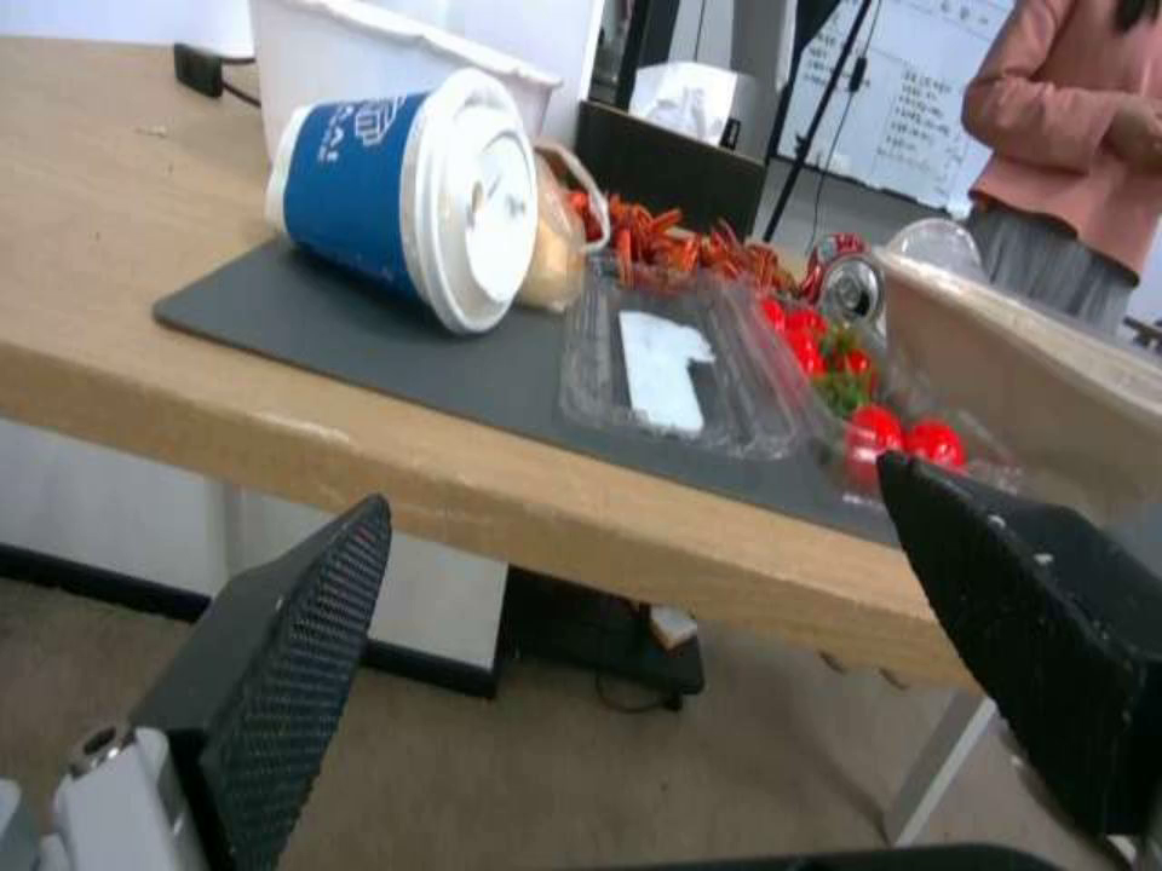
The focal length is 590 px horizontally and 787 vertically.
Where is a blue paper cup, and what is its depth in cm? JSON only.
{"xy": [409, 189], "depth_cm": 23.1}
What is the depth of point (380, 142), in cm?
24.6
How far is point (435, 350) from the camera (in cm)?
25.4
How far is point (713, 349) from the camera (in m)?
0.330
